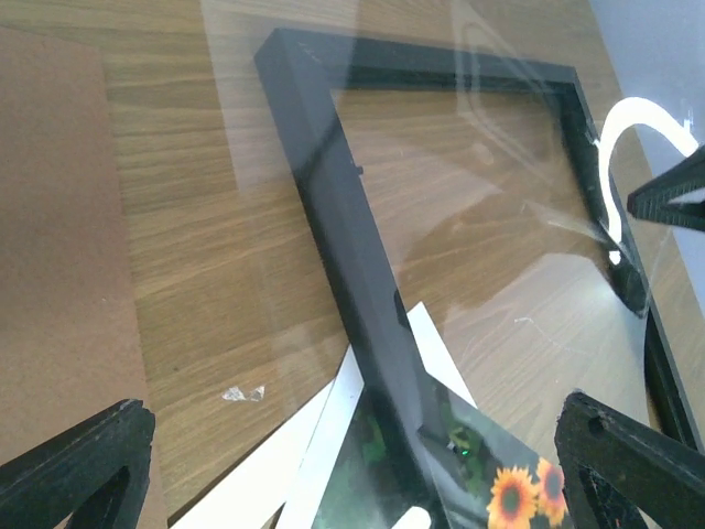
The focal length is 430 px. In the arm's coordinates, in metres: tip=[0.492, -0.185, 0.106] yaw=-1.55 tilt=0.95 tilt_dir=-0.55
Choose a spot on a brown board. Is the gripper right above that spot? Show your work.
Brown board: at (69, 336)
Spot straight below the gripper: (209, 418)
Offset right in the picture ≈ -0.050 m
Offset up in the picture ≈ 0.027 m
Picture right, in the arm's axes = (cos(yaw), sin(yaw)) = (cos(-1.55), sin(-1.55)) = (0.021, -1.000)
Picture up, in the arm's axes = (-sin(yaw), cos(yaw)) = (1.000, 0.021)
Move = offset right × picture right + offset up × picture up = -0.050 × (0.021, -1.000) + 0.027 × (1.000, 0.021) = (0.026, 0.051) m
Goal = tip + move = (0.492, -0.185) + (0.026, 0.051) = (0.518, -0.134) m
Length of the move = √(0.026² + 0.051²) = 0.057 m
Lined up (within 0.02 m)? 0.057 ≥ 0.02, so no
